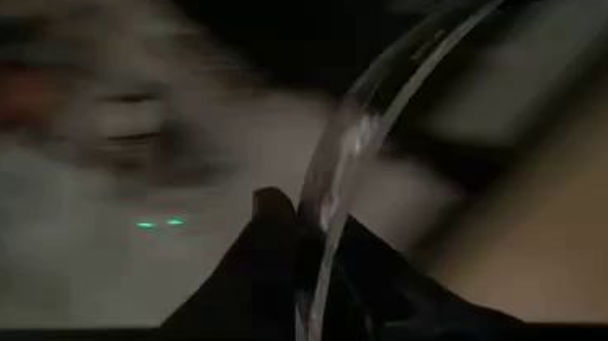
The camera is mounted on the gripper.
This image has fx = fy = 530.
**Question:** Depth to pixel (366,242), please. Report lengths in metres.
**Answer:** 0.084 metres

**Question:** Tell me the distance from the viewpoint to pixel (582,41). Report lengths in metres.
**Answer:** 0.231 metres

**Question:** So is pixel (494,155) further from the camera than 0.16 metres, would you say? Write 1 for yes and 0 for no.
**Answer:** 1

**Question:** Give me the range from the camera to pixel (427,105). Report lengths in metres.
**Answer:** 0.245 metres

